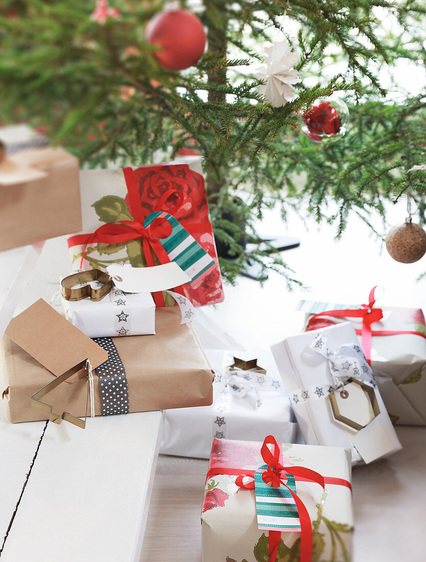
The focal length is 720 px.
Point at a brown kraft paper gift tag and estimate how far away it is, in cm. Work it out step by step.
Location: (52, 338)
Opposite edges: (12, 319), (101, 364)
Size in the image = √((101 − 12)² + (364 − 319)²) = 100 px
Actual size ≈ 12.9 cm
Depth = focal length × actual size / size in the image = 720 × 12.9 / 100 = 92.9 cm
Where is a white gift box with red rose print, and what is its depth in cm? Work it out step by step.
Location: (152, 198)
Opposite edges: (81, 190), (215, 246)
Size in the image = √((215 − 81)² + (246 − 190)²) = 145 px
Actual size ≈ 21.7 cm
Depth = focal length × actual size / size in the image = 720 × 21.7 / 145 = 107.8 cm
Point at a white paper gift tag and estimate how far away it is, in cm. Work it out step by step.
Location: (147, 277)
Opposite edges: (111, 276), (189, 277)
Size in the image = √((189 − 111)² + (277 − 276)²) = 78 px
Actual size ≈ 10.5 cm
Depth = focal length × actual size / size in the image = 720 × 10.5 / 78 = 96.9 cm
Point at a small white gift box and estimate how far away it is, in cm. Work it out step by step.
Location: (331, 386)
Opposite edges: (299, 334), (377, 458)
Size in the image = √((377 − 299)² + (458 − 334)²) = 146 px
Actual size ≈ 22.4 cm
Depth = focal length × actual size / size in the image = 720 × 22.4 / 146 = 110.5 cm
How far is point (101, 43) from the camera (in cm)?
51.0
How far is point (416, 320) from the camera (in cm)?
124.6
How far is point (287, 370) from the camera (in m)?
1.121
